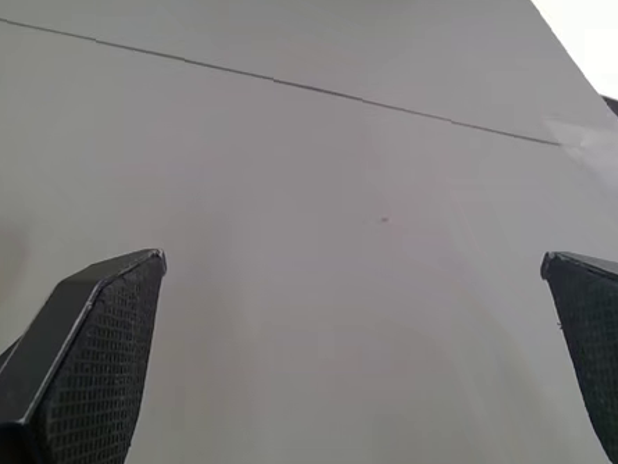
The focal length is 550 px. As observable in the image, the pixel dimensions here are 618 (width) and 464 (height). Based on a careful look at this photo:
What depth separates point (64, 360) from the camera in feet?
0.200

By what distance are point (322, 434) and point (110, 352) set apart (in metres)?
0.084

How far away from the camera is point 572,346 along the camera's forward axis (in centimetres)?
9.6

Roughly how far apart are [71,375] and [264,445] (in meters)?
0.081

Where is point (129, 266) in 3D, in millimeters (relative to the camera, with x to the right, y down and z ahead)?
(-28, 5, 84)

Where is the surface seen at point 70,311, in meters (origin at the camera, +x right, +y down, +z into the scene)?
(-0.031, 0.010, 0.068)

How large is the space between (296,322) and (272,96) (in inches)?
5.49

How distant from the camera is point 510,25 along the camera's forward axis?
18.72 inches

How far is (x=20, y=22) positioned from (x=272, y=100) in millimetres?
126

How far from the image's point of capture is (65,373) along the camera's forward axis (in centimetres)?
6.1

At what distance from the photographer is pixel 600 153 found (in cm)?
34.8

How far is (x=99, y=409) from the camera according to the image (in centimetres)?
6.8

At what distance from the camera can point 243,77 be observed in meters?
0.275

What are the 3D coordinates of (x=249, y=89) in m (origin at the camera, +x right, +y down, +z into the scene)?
(-0.030, -0.070, 0.268)

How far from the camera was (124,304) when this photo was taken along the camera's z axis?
79 mm

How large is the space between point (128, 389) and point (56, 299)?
0.061ft

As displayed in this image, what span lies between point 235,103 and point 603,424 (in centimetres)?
20.8

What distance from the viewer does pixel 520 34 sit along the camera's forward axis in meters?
0.466
